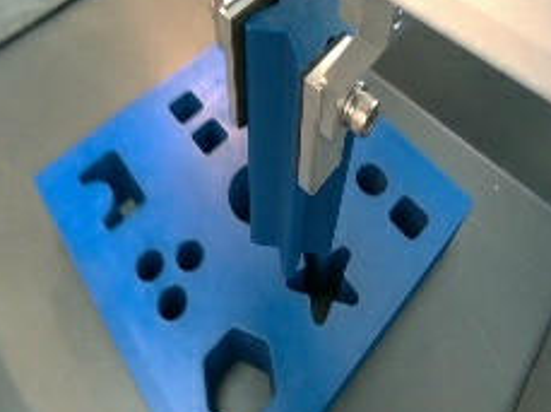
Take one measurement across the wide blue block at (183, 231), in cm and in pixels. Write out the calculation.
Actual size ≈ 24.2 cm
Edge pixels: (73, 147), (357, 366)
Apparent size = √((357 − 73)² + (366 − 147)²) = 359 px
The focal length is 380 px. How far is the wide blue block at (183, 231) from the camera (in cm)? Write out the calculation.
Distance from the camera = focal length × actual size ÷ apparent size = 380 × 24.2 ÷ 359 = 25.6 cm
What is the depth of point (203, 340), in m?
0.228
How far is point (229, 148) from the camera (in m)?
0.292
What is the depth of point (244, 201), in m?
0.307
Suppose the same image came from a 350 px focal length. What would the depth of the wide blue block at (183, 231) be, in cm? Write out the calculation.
Distance from the camera = focal length × actual size ÷ apparent size = 350 × 24.2 ÷ 359 = 23.6 cm
